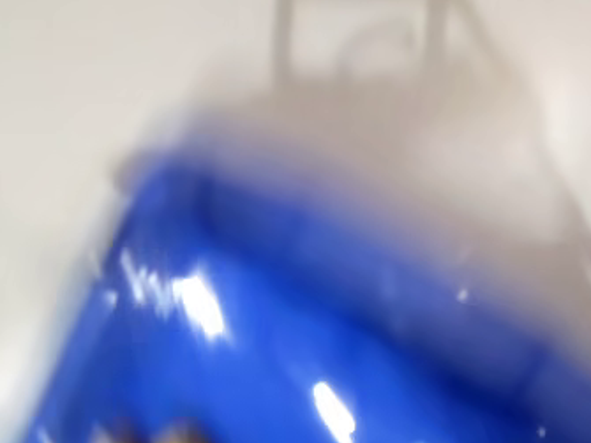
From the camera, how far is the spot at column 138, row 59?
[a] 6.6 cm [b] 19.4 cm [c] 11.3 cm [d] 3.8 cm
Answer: b
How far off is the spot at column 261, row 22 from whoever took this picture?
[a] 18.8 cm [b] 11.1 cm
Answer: a
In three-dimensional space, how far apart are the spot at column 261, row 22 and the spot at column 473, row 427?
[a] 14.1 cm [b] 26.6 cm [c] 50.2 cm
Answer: a
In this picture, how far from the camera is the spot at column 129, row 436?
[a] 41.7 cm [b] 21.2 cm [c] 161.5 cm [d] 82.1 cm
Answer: b
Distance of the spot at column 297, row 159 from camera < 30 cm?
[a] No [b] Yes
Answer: b
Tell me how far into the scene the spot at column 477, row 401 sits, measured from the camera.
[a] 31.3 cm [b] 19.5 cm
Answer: b
